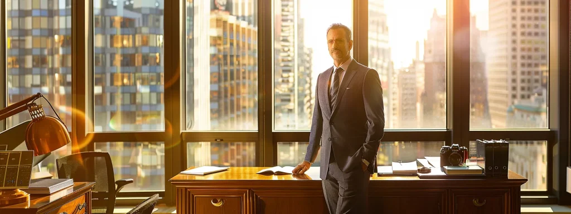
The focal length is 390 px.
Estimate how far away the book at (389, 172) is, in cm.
274.4
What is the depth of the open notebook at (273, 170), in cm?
285.9
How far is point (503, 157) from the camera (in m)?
2.654
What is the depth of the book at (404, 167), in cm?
280.7
